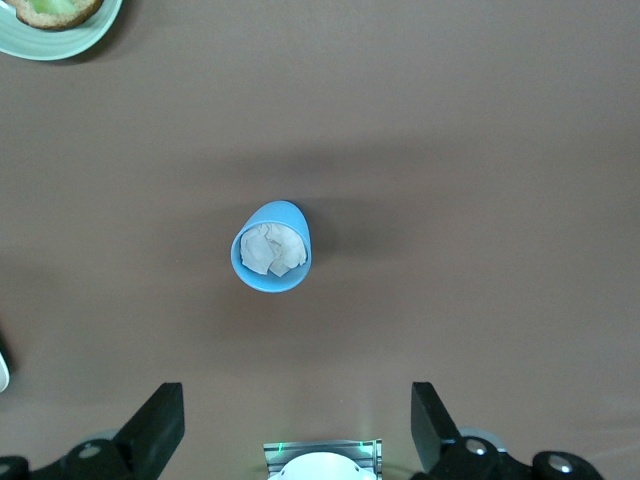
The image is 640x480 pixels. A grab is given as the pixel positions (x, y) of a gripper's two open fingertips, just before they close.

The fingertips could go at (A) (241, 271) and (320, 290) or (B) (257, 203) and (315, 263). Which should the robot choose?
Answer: B

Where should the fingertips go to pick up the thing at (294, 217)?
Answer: [[236, 226], [316, 247]]

